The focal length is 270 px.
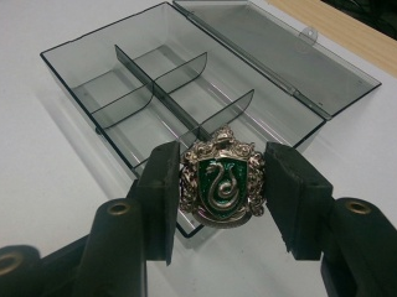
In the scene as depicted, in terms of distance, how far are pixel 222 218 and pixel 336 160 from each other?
0.16 metres

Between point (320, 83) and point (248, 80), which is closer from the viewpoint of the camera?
point (248, 80)

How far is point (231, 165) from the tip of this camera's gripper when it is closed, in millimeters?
26

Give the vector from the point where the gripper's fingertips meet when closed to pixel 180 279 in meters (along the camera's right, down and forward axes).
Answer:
(-0.020, 0.074, 0.053)

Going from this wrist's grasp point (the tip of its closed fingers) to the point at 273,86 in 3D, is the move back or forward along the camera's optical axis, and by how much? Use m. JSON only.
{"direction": "forward", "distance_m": 0.088}

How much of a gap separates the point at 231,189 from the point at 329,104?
7.85 inches

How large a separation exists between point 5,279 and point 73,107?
20.8cm

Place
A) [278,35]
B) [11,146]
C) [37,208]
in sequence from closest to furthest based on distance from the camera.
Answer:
[37,208] < [11,146] < [278,35]

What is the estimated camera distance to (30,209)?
18.6cm

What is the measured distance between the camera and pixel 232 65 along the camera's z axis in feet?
0.76

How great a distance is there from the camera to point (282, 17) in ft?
1.03

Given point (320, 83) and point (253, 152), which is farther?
point (320, 83)

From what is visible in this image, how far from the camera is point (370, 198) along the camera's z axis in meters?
0.20

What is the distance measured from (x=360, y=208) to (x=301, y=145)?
0.11 m

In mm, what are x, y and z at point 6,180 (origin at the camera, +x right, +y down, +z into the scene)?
(-141, 23, 197)

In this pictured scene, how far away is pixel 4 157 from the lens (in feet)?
0.68

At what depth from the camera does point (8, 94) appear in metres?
0.24

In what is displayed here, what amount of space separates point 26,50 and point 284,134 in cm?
26.6

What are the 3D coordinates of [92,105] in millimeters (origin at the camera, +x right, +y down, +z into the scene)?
(-93, -38, 236)

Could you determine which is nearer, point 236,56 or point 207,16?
point 236,56

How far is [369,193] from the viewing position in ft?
0.65

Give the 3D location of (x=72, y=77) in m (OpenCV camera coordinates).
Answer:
(-0.110, -0.063, 0.236)

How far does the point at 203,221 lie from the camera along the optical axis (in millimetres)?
88

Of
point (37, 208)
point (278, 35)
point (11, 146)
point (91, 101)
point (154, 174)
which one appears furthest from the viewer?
point (278, 35)

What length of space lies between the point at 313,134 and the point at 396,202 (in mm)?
89

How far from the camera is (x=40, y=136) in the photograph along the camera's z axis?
0.22 meters

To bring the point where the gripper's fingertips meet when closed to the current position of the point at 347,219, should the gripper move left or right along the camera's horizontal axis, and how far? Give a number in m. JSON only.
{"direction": "right", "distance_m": 0.026}
